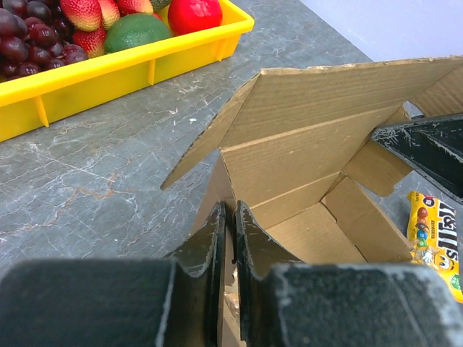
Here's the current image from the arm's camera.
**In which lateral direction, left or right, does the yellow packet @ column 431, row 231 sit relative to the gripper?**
right

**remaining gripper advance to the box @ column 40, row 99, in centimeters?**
12 centimeters

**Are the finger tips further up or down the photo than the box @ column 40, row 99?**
down

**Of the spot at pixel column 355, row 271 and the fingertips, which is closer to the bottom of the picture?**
the spot at pixel column 355, row 271

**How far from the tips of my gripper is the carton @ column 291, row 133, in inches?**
2 inches

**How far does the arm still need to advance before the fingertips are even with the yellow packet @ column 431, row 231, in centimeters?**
7 centimeters

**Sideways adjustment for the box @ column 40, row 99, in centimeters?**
left 16 centimeters

